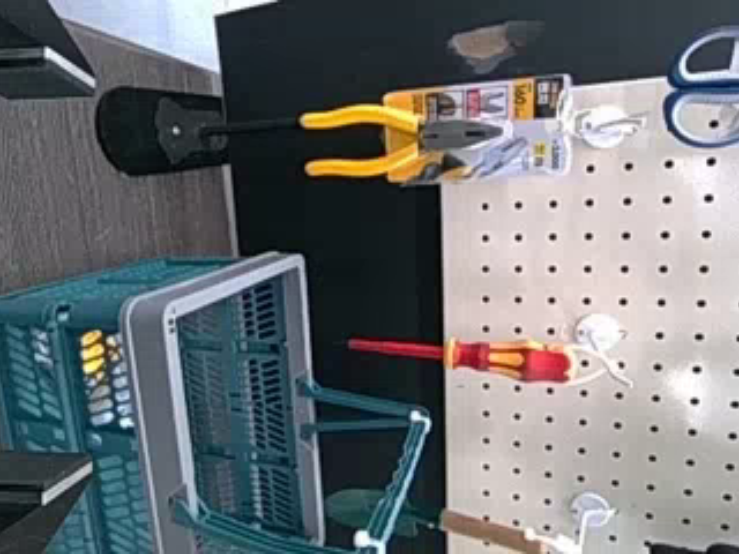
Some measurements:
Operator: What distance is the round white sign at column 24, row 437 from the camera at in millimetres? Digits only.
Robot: not in view
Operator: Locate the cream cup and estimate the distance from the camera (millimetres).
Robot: not found
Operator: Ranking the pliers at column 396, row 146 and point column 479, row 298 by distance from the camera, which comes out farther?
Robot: point column 479, row 298
